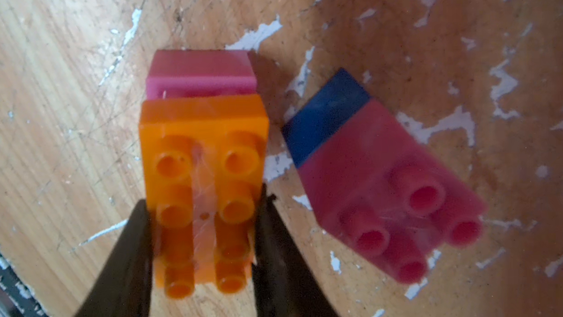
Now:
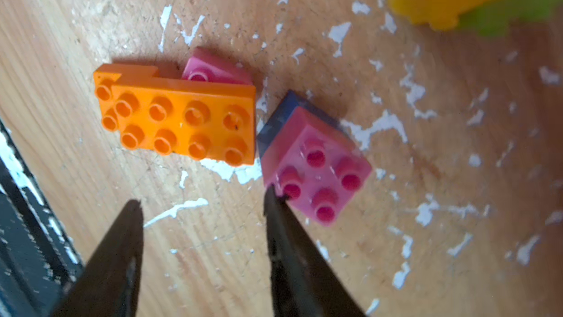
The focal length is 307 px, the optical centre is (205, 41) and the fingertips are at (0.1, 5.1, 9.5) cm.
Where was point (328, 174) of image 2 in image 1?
[425, 215]
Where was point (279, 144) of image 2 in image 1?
[343, 159]
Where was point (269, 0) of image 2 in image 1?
out of view
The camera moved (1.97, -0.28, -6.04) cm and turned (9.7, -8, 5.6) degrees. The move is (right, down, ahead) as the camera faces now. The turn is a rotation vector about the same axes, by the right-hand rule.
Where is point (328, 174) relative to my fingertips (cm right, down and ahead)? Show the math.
Match in image 1: (425, 215)
Lens distortion: small
With the camera's turn undone = (425, 215) rotated by (-9.7, 8, -5.6) degrees = (558, 291)
Shift in x = 558 - 328 = 230 px
Pixels from centre = 558 - 205 = 353 px
Depth = (focal length * move right - pixels from centre * move ahead) / shift = (307 * 1.97 - 353 * (-6.04)) / 230 = (604.79 - (-2132.12)) / 230 = 2736.91 / 230 = 11.9 cm
Right of the camera: about 4.8 cm
Down from the camera: about 4.8 cm
From the fingertips = (right, down, depth) - fingertips = (4.8, 4.8, 11.9) - (0.1, 5.1, 9.5) = (4.7, -0.3, 2.4) cm
Would closing now pinch that exact spot? no
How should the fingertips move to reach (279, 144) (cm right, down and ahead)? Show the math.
Match in image 1: (343, 159)
Lens distortion: small
With the camera's turn undone = (343, 159) rotated by (-9.7, 8, -5.6) degrees = (430, 218)
Shift in x = 430 - 279 = 151 px
Pixels from centre = 430 - 205 = 225 px
Depth = (focal length * move right - pixels from centre * move ahead) / shift = (307 * 1.97 - 225 * (-6.04)) / 151 = (604.79 - (-1359)) / 151 = 1963.79 / 151 = 13.0 cm
Right of the camera: about 3.2 cm
Down from the camera: about 4.1 cm
From the fingertips = (right, down, depth) - fingertips = (3.2, 4.1, 13.0) - (0.1, 5.1, 9.5) = (3.1, -1.0, 3.5) cm
Would closing now pinch that exact spot? no
